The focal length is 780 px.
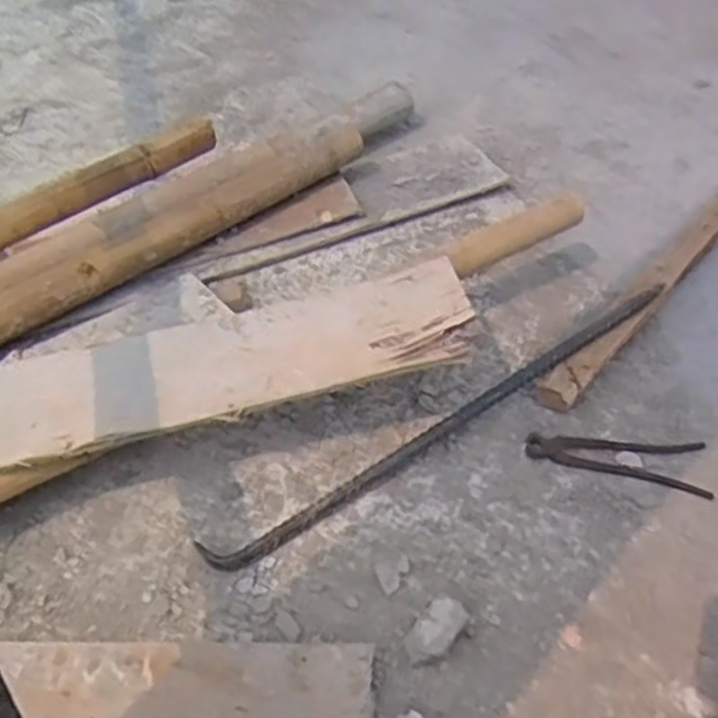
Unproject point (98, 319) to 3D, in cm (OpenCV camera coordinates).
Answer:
(-38.8, -5.9, 115.9)

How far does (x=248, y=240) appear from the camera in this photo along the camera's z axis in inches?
49.01

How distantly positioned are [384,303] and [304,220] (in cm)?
35.7

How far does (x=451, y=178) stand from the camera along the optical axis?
1.34m

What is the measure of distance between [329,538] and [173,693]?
23.6 centimetres

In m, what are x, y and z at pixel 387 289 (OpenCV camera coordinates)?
(0.035, -0.088, 0.983)

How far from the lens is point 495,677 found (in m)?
0.80

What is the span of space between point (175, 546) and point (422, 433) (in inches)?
12.62

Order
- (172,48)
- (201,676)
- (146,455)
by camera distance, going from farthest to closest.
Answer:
(172,48) > (146,455) > (201,676)

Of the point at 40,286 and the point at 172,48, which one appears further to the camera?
the point at 172,48

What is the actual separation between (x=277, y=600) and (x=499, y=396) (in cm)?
37.2

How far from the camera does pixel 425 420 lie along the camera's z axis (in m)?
1.02

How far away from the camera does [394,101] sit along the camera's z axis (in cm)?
141.1

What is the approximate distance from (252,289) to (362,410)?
308 mm

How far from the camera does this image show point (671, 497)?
0.92 meters

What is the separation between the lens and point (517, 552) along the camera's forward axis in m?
0.89

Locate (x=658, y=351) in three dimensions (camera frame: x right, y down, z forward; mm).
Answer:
(412, -11, 1086)

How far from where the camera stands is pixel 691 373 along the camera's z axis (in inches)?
41.76

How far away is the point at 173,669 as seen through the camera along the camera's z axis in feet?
2.54

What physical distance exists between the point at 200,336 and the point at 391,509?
0.31 m

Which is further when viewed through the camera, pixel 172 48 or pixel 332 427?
pixel 172 48

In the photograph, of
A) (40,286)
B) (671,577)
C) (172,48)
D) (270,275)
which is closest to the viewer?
(671,577)

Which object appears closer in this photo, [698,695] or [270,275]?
[698,695]
